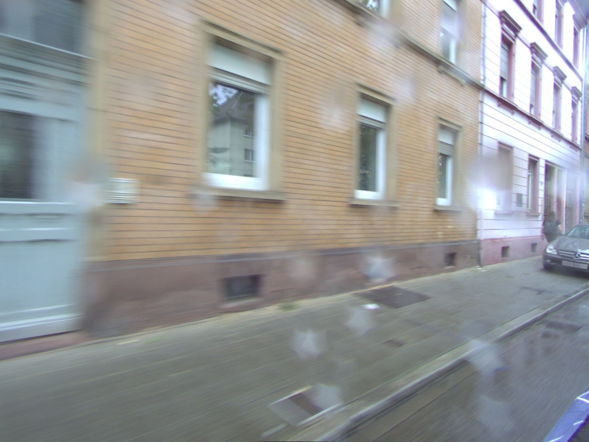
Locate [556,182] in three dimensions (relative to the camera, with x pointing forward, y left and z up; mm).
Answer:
(14857, -10689, 1526)

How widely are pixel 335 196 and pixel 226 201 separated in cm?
203

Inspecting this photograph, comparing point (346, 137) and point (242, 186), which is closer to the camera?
point (242, 186)

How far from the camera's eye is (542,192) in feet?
43.9

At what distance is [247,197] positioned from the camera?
492 cm

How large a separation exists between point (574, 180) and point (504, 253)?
9.56m

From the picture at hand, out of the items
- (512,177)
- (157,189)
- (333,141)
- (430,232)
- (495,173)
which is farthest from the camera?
(512,177)

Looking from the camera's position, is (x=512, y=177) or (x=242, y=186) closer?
(x=242, y=186)

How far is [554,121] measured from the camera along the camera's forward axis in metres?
15.2

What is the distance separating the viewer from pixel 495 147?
412 inches

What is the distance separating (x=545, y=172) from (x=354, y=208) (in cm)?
1109

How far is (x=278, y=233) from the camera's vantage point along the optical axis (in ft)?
17.3

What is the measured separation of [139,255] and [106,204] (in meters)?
0.62

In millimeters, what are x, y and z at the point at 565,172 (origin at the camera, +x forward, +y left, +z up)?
(15675, -11658, 2009)

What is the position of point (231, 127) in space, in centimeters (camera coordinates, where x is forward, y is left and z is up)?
(549, 95, 135)

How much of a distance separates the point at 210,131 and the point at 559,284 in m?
7.97

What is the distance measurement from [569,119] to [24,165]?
764 inches

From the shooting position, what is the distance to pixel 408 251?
290 inches

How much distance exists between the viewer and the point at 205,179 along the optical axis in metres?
4.73

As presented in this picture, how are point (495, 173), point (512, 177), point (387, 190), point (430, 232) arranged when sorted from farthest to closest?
1. point (512, 177)
2. point (495, 173)
3. point (430, 232)
4. point (387, 190)

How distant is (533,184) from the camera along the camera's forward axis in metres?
13.4

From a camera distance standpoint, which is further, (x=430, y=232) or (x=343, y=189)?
(x=430, y=232)

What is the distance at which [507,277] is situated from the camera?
27.6 feet
